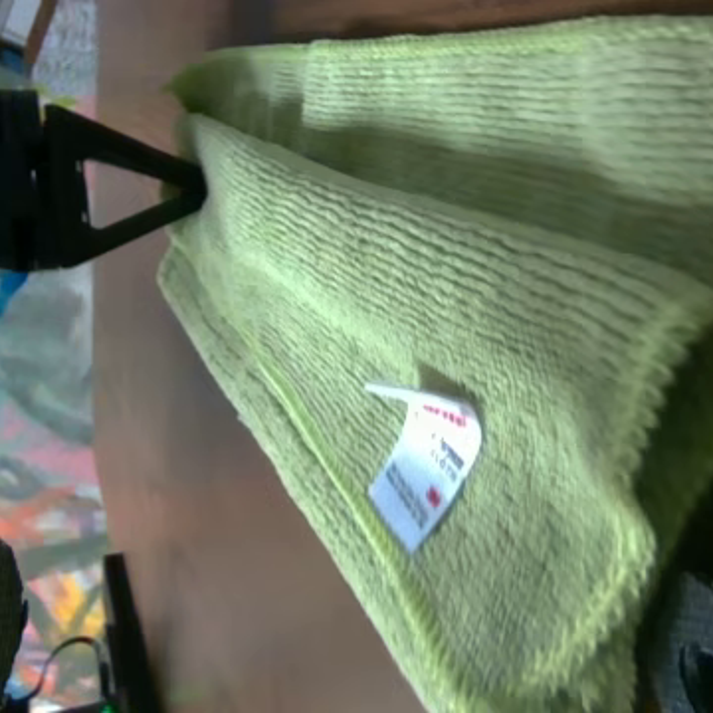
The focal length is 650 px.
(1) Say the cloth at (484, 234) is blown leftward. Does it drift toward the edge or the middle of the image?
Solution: the middle
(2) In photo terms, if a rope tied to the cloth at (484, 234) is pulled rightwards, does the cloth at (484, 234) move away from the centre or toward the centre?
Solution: away from the centre
